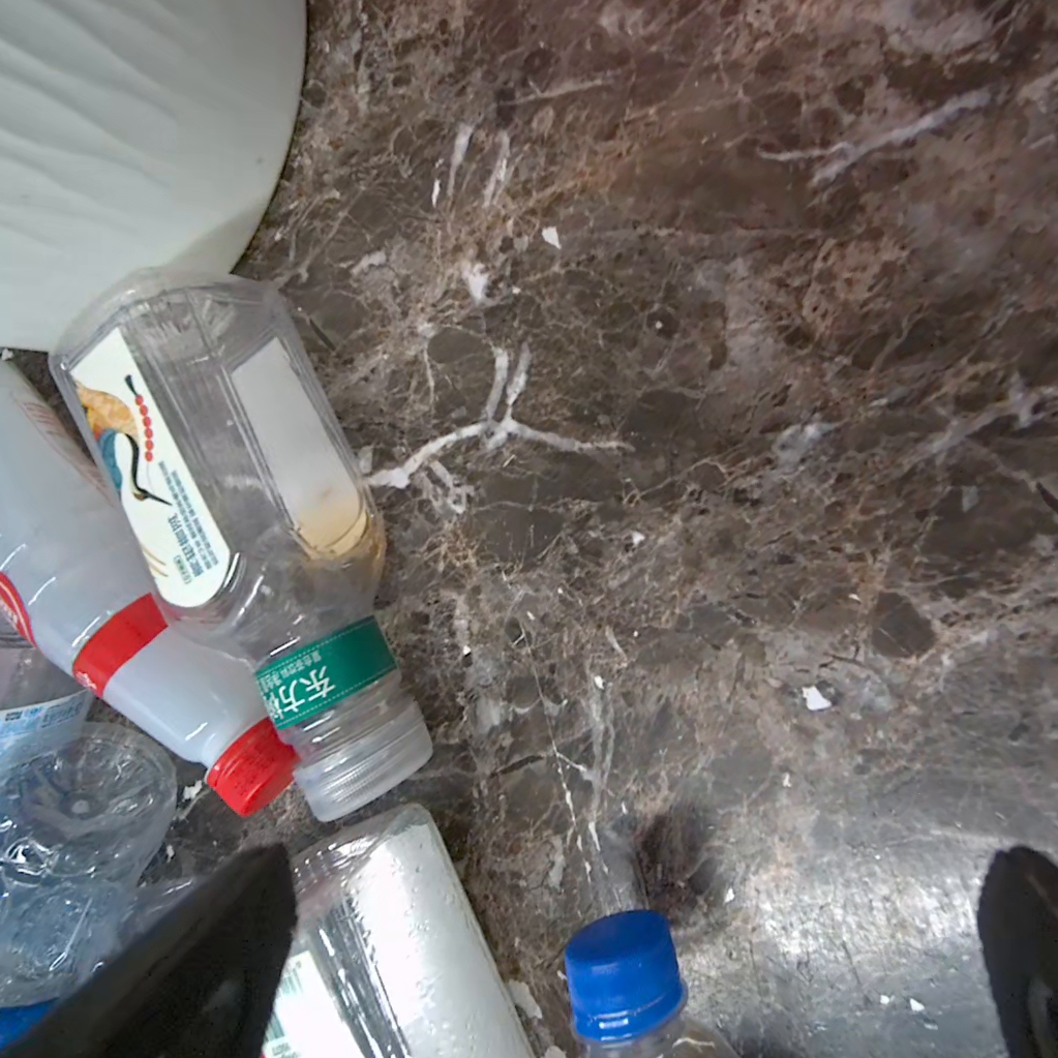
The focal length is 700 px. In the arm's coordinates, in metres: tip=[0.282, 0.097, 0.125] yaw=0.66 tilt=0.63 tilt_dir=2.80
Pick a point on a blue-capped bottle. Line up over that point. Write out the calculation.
Blue-capped bottle: at (651, 1047)
Where the gripper would land: (780, 696)
Offset right in the image: about -0.028 m
Offset up in the image: about -0.078 m
Image right, in the arm's axes = (cos(yaw), sin(yaw)) = (cos(0.66), sin(0.66)) = (0.790, 0.613)
Image up, in the arm's axes = (-sin(yaw), cos(yaw)) = (-0.613, 0.790)
Move = offset right * image right + offset up * image up = -0.028 * (0.790, 0.613) + (-0.078) * (-0.613, 0.790) = (0.026, -0.079) m
Target = tip + move = (0.282, 0.097) + (0.026, -0.079) = (0.308, 0.018) m
Length of the move = sqrt(0.026^2 + (-0.079)^2) = 0.083 m
Already lined up (within 0.02 m)? 0.083 >= 0.02, so no
